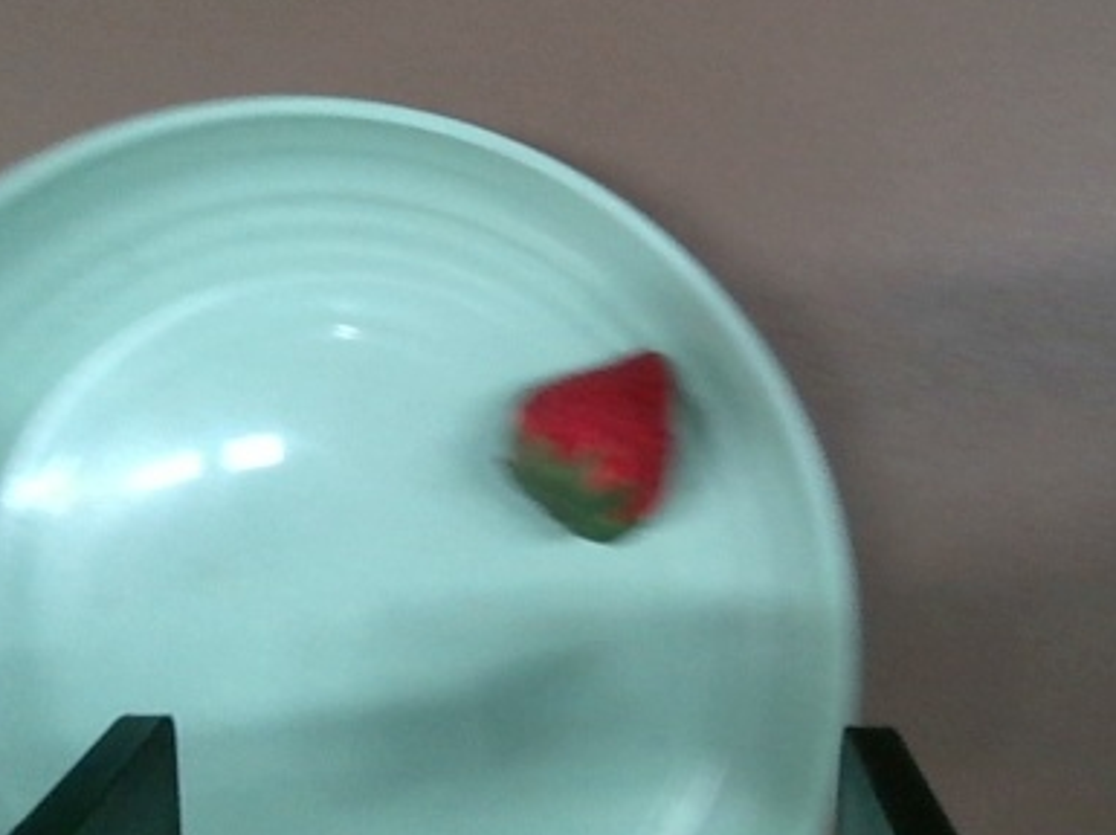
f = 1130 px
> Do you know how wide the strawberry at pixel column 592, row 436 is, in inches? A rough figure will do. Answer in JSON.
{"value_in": 1}
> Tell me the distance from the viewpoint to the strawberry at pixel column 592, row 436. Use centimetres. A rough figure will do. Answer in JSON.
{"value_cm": 20}
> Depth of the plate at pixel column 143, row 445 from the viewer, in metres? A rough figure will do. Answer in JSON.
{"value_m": 0.22}
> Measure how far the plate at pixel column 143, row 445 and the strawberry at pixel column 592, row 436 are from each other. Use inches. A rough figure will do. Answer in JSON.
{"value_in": 4}
